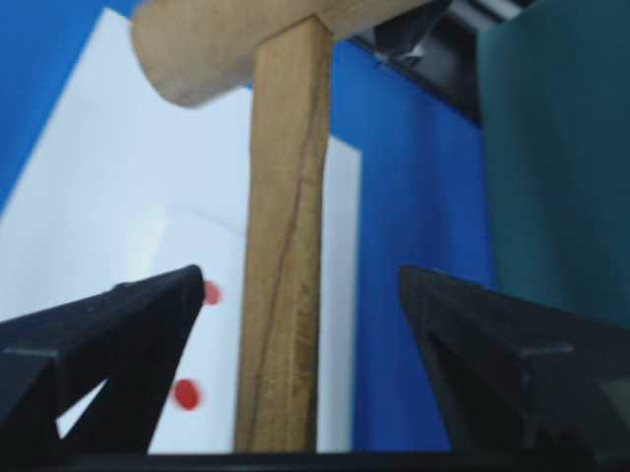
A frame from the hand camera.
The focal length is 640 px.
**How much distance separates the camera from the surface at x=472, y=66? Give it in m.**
0.694

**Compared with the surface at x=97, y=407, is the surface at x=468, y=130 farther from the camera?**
Yes.

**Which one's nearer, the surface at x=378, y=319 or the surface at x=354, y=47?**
surface at x=378, y=319

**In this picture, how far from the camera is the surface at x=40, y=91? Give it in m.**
0.377

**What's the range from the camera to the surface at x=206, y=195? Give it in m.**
0.406

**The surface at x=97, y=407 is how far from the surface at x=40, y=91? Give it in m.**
0.310

